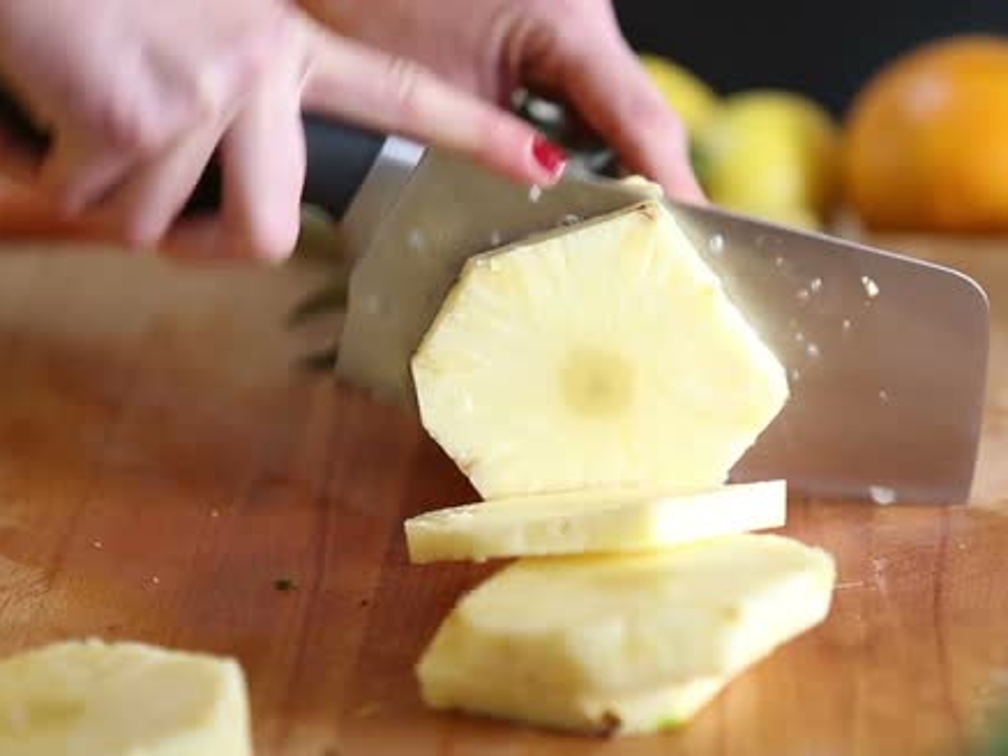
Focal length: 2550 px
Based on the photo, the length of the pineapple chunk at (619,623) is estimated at 9.0 cm.
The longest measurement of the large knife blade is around 16.4 cm.
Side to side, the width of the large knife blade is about 6.4 cm.
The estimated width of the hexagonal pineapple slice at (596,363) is 8.7 cm.
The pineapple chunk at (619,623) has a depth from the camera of 53.1 cm.
